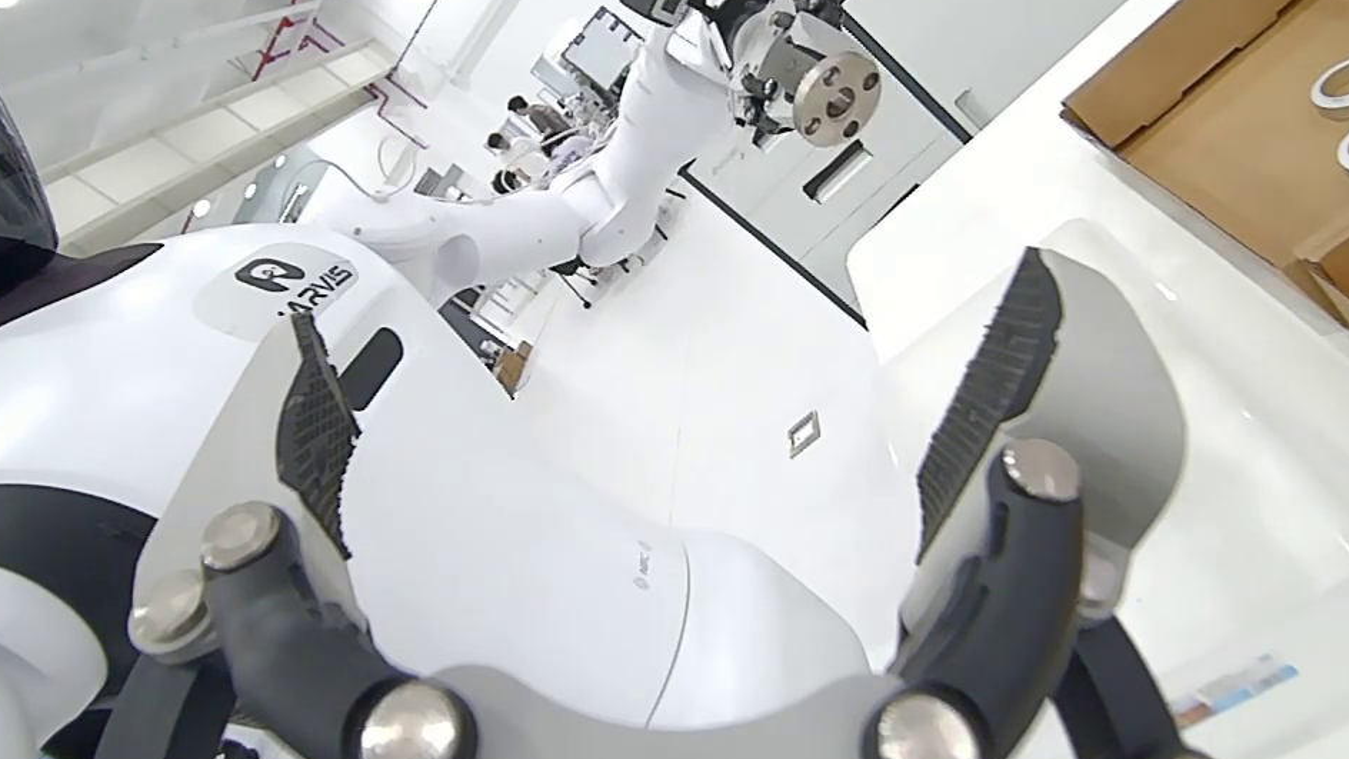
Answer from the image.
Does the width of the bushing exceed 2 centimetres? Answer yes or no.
Yes
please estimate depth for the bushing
38.9 centimetres
